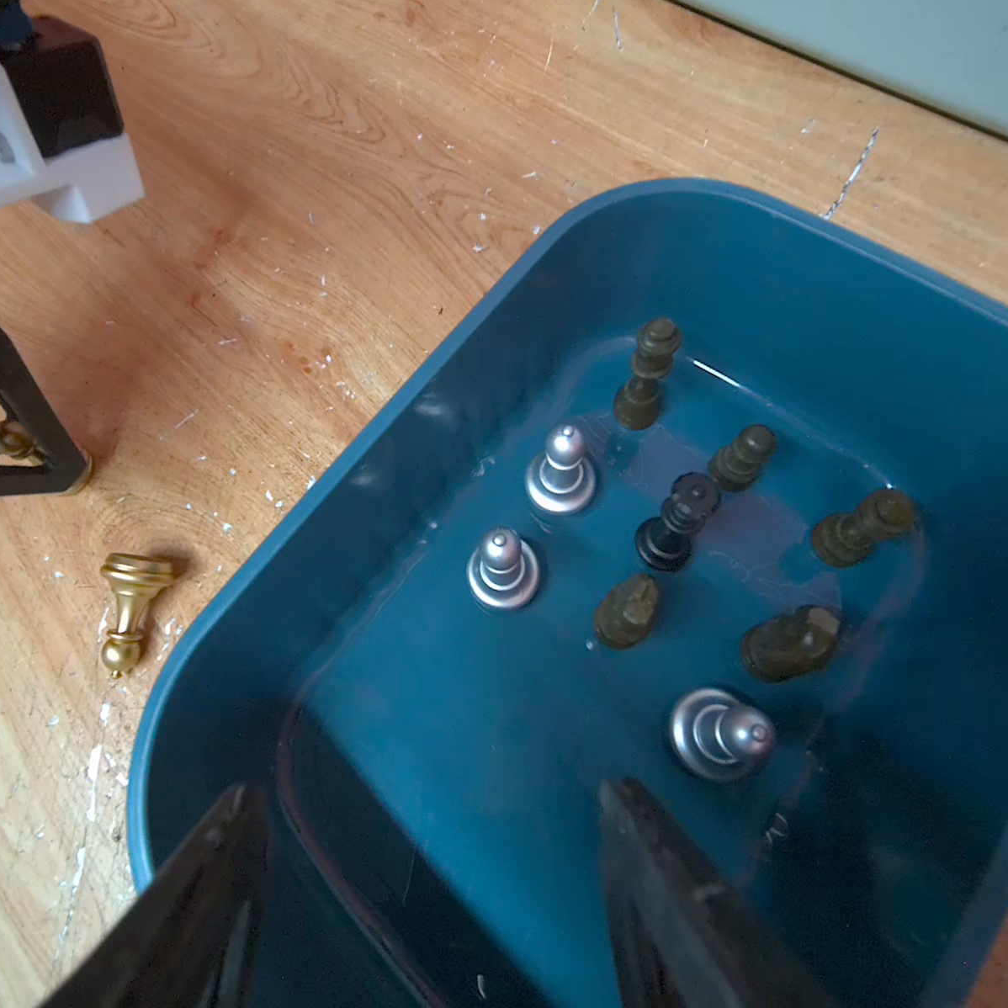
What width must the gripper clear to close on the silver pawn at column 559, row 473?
24 mm
